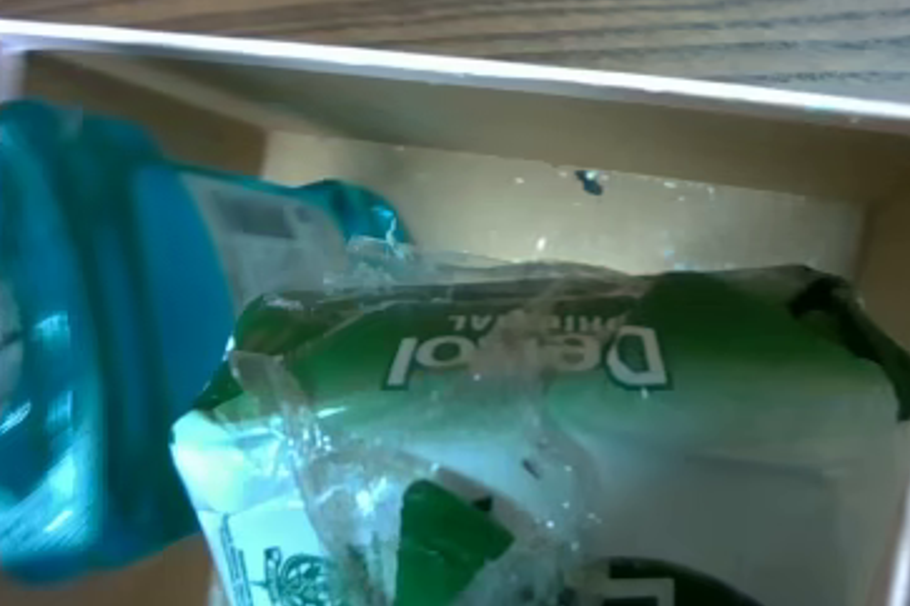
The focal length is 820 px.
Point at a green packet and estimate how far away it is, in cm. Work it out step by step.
Location: (545, 482)
Endpoints: (201, 519), (893, 519)
Size in the image = 893 - 201 = 692 px
Real size ≈ 5.0 cm
Depth = focal length × real size / size in the image = 820 × 5.0 / 692 = 5.9 cm
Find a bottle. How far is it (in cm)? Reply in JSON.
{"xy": [3, 324], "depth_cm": 11.2}
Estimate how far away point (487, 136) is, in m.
0.209
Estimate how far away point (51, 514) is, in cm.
11.9
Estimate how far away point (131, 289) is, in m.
0.130
